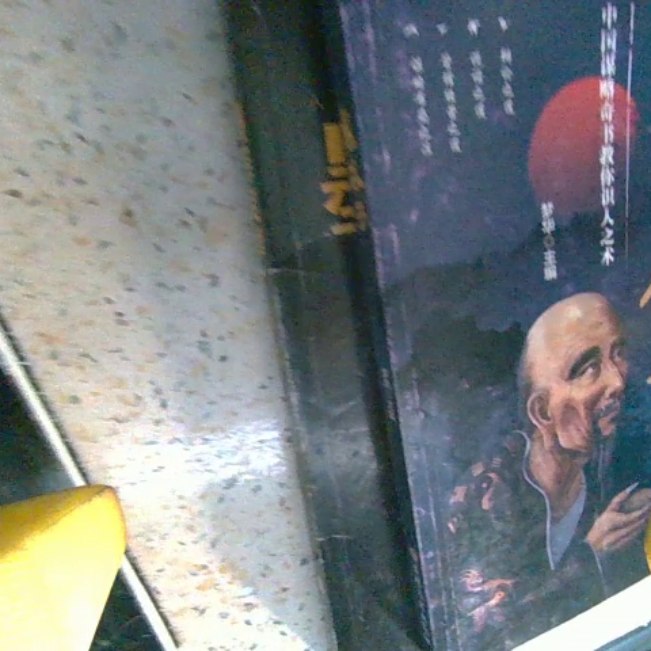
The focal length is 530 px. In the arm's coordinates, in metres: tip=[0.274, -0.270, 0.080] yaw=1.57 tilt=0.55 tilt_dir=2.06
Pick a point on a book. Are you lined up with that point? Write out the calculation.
Book: at (573, 183)
Spot straight below the gripper: (273, 397)
Offset right in the picture ≈ 0.076 m
Offset up in the picture ≈ 0.059 m
Picture right, in the arm's axes = (cos(yaw), sin(yaw)) = (cos(1.57), sin(1.57)) = (0.001, 1.000)
Picture up, in the arm's axes = (-sin(yaw), cos(yaw)) = (-1.000, 0.001)
Move = offset right * picture right + offset up * picture up = 0.076 * (0.001, 1.000) + 0.059 * (-1.000, 0.001) = (-0.059, 0.076) m
Target = tip + move = (0.274, -0.270) + (-0.059, 0.076) = (0.215, -0.194) m
Distance to move = sqrt((-0.059)^2 + 0.076^2) = 0.096 m
Lined up (within 0.02 m)? 0.096 >= 0.02, so no
